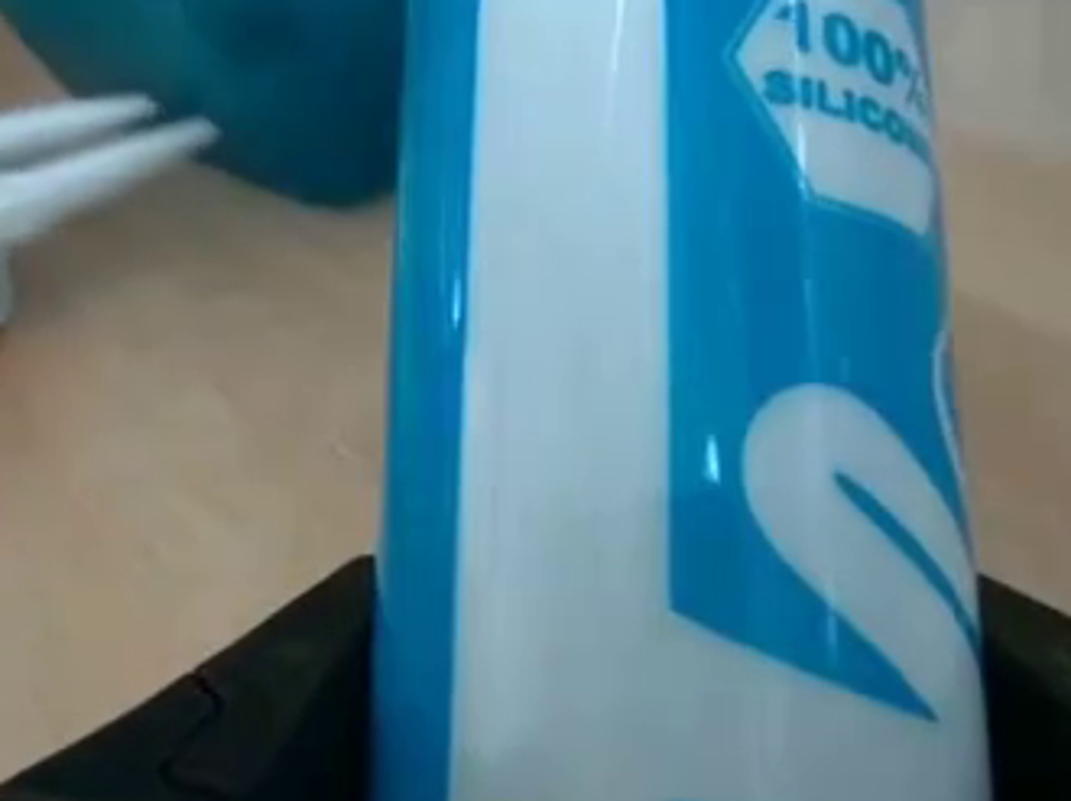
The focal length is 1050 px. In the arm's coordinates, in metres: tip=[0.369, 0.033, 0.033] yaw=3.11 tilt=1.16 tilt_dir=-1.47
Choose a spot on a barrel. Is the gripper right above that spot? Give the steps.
Barrel: pixel (673, 559)
Where the gripper would land: (645, 580)
Gap right in the picture ≈ 0.008 m
Gap up in the picture ≈ -0.022 m
Picture right, in the arm's axes = (cos(yaw), sin(yaw)) = (cos(3.11), sin(3.11)) = (-1.000, 0.032)
Picture up, in the arm's axes = (-sin(yaw), cos(yaw)) = (-0.032, -1.000)
Move = gap right × picture right + gap up × picture up = 0.008 × (-1.000, 0.032) + (-0.022) × (-0.032, -1.000) = (-0.007, 0.022) m
Target = tip + move = (0.369, 0.033) + (-0.007, 0.022) = (0.362, 0.055) m
Length of the move = √((-0.007)² + 0.022²) = 0.023 m
Lined up (within 0.02 m)? 0.023 ≥ 0.02, so no
